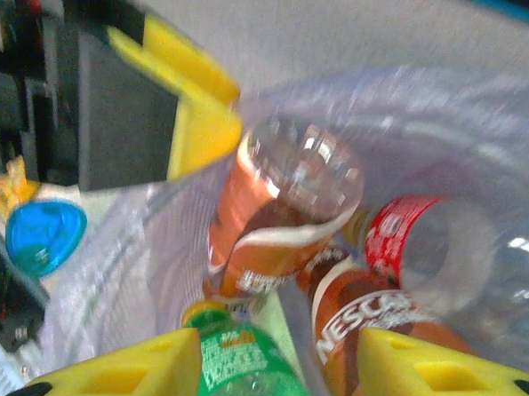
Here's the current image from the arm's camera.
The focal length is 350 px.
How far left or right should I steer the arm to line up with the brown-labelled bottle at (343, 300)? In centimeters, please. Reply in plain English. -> Laterally, the brown-labelled bottle at (343, 300) lies away from the gripper tips by 3.0 cm right.
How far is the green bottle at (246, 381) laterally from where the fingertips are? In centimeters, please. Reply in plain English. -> Relative to the jaws, the side-to-side position of the green bottle at (246, 381) is 1.2 cm left.
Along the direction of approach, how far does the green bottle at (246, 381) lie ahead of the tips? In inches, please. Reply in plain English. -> The approach-axis offset between the TCP and the green bottle at (246, 381) is 1.0 in.
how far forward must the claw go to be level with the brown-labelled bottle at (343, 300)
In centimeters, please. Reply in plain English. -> The forward offset of the brown-labelled bottle at (343, 300) from the gripper's fingertips along the tool axis is 5.7 cm.
